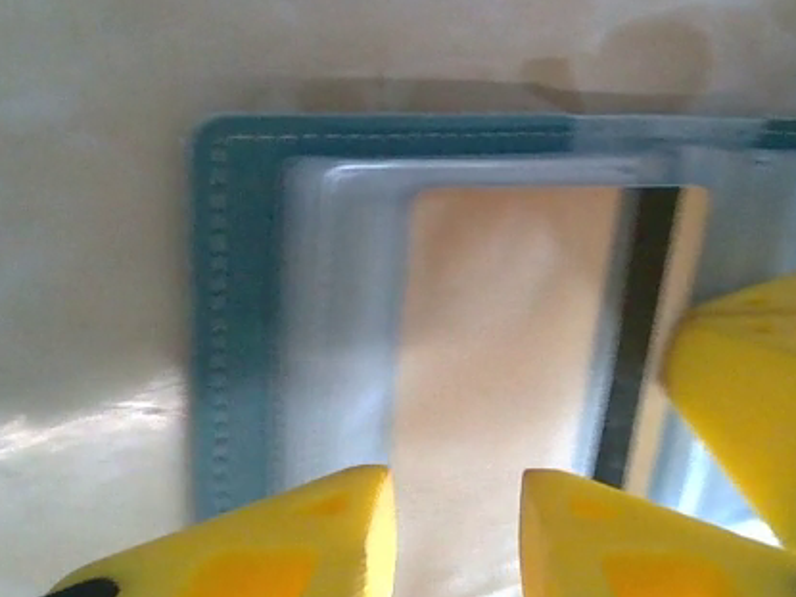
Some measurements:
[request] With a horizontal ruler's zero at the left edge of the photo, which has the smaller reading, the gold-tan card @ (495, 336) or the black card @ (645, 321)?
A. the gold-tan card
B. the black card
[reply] A
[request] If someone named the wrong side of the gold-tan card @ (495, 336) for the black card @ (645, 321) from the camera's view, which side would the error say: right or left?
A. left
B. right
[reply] A
